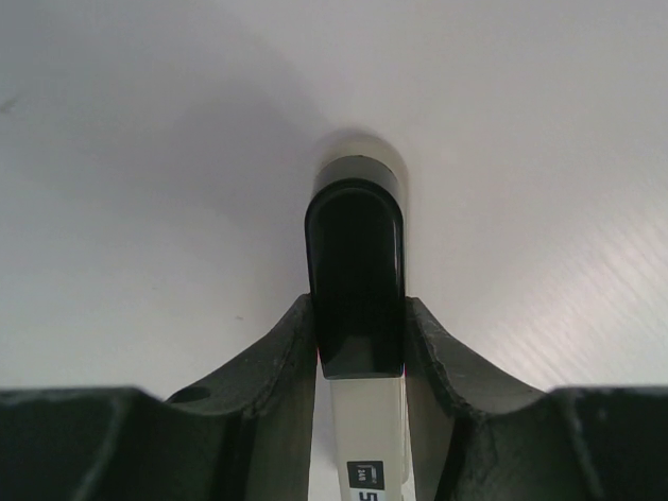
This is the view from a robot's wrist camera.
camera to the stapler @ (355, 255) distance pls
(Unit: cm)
12.2cm
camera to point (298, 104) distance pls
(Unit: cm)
16.9cm
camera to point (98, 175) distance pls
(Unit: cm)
17.8cm
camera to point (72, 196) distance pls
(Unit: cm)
18.1cm
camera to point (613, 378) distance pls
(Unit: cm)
19.7cm
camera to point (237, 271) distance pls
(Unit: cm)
18.7cm
